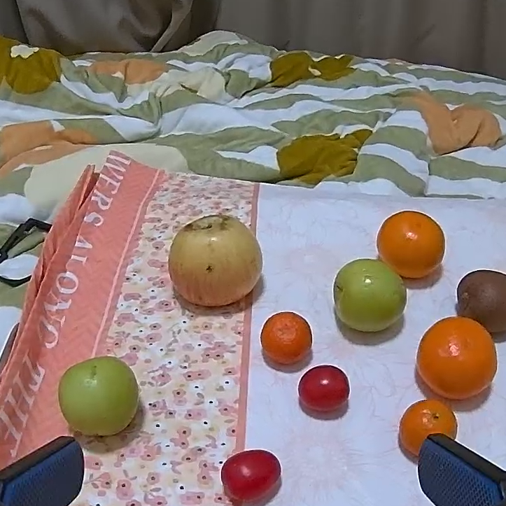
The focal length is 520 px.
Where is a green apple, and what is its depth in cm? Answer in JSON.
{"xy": [96, 391], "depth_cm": 30.8}
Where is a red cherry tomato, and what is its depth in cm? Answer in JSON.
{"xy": [252, 474], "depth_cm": 29.2}
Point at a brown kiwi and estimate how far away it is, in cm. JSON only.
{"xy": [489, 297], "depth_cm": 37.1}
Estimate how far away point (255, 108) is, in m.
1.064
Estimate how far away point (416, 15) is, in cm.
131.0
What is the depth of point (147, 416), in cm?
34.3
